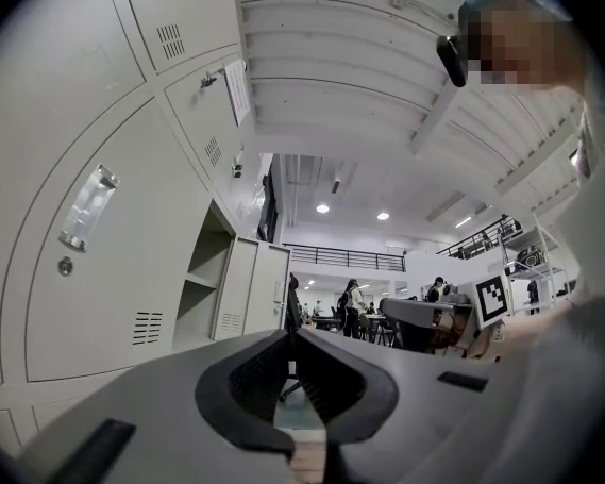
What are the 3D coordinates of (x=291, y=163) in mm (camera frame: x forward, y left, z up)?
(4598, 300, 2382)

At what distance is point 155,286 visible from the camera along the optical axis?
231 millimetres

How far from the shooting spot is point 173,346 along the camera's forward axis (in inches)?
12.71

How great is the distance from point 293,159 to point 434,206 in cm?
545.8

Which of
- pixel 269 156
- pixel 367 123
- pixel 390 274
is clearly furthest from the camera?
pixel 390 274

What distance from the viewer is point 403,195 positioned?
199.27 inches

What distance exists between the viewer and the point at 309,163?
188.85 inches

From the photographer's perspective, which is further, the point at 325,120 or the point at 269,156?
the point at 269,156

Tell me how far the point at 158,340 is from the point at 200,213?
0.32m

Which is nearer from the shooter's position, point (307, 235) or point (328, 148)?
point (328, 148)

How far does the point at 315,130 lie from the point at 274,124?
1.492 feet

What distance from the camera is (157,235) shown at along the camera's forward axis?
0.23 meters

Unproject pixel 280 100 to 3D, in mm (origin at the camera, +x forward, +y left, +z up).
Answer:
(1343, 205, 1456)

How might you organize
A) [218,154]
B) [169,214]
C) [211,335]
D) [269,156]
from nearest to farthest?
[169,214] < [218,154] < [211,335] < [269,156]

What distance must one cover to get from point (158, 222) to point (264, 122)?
6.219ft

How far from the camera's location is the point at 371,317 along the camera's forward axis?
3.03 m

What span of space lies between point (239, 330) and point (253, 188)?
0.68 metres

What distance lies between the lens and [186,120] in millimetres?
248

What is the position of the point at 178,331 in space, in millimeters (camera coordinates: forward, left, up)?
(468, 476, -345)

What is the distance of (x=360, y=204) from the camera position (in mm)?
5940

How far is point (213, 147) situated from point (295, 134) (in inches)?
56.59

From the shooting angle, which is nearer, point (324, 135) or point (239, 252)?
point (239, 252)

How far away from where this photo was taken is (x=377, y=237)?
7.38 m
